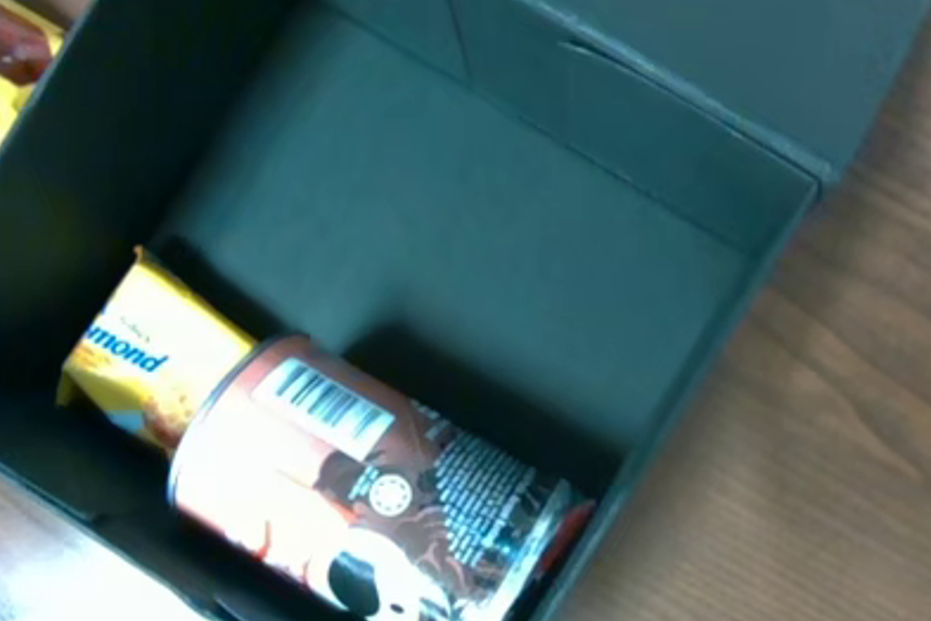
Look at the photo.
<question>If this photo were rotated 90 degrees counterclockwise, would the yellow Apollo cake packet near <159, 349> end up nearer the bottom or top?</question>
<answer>Bottom.</answer>
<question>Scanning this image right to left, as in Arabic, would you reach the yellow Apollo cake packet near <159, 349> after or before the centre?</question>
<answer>After.</answer>
